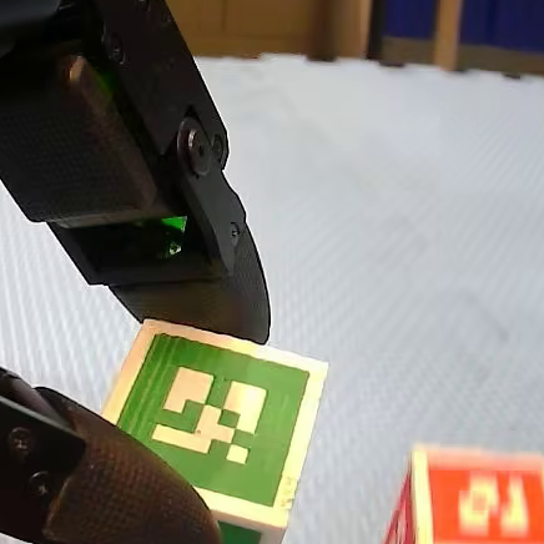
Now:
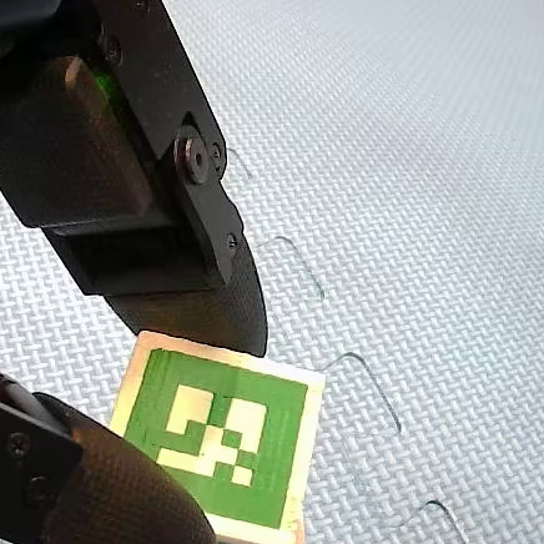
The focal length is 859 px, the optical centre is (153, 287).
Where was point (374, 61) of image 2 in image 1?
[503, 163]
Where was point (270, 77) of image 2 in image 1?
[416, 176]
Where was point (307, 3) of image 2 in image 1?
[435, 111]
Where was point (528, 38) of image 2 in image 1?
out of view
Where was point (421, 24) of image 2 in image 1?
[536, 129]
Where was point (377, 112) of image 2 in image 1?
[514, 207]
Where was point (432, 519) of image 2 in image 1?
out of view
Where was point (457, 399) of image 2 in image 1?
out of view
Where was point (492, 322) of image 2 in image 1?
out of view
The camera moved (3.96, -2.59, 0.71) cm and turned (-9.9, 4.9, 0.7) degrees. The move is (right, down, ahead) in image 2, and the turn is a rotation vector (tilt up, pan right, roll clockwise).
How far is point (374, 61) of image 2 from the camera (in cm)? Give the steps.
In image 1: (503, 163)
Lens distortion: too large to triangulate
Depth by eye ≈ 40.7 cm
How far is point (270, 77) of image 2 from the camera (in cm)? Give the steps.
In image 1: (416, 176)
Lens distortion: too large to triangulate
Depth by eye ≈ 37.9 cm
